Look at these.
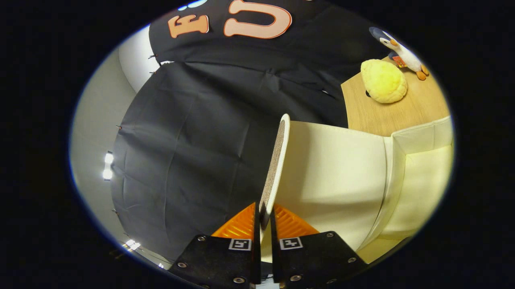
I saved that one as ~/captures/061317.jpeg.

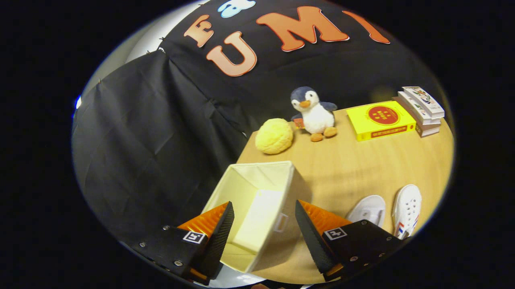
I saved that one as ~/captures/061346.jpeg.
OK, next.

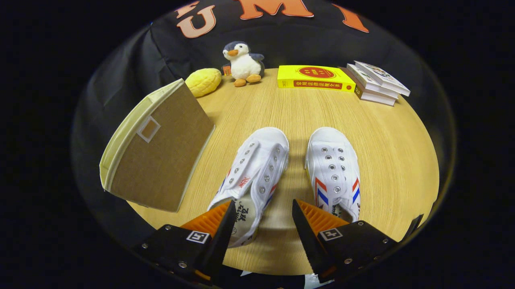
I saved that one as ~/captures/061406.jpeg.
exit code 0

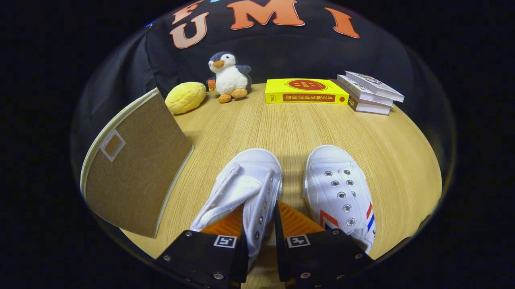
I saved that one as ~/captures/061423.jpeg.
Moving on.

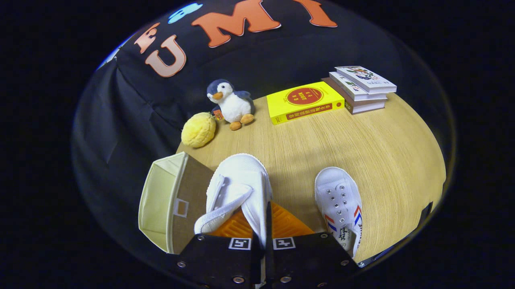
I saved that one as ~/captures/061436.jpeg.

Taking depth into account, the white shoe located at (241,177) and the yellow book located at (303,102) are 0.36 m apart.
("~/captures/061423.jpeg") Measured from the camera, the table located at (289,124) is 0.28 m away.
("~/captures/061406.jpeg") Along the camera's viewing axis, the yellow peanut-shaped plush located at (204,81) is 0.40 m out.
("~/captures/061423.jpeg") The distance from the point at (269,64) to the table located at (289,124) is 0.46 m.
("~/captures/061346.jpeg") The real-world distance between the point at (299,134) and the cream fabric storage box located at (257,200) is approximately 0.36 m.
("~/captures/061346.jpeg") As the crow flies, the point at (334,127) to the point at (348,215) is 0.33 m.
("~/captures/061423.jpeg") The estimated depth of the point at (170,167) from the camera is 0.20 m.
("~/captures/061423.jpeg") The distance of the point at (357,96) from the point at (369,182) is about 0.30 m.
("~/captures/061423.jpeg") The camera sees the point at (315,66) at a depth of 0.46 m.
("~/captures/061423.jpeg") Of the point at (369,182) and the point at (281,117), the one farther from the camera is the point at (281,117).
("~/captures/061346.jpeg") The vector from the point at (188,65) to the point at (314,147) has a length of 1.02 m.
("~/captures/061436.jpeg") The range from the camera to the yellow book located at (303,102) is 0.40 m.
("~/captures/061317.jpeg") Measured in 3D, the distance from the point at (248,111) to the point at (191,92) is 0.41 m.
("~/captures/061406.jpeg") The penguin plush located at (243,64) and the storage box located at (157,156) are 0.43 m apart.
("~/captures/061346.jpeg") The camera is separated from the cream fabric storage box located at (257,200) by 0.40 m.
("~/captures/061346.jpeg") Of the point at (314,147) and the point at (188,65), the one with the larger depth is the point at (188,65).
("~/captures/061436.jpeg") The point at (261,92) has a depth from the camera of 0.64 m.
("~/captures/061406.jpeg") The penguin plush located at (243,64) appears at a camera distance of 0.37 m.
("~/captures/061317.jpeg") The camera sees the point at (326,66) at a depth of 0.54 m.
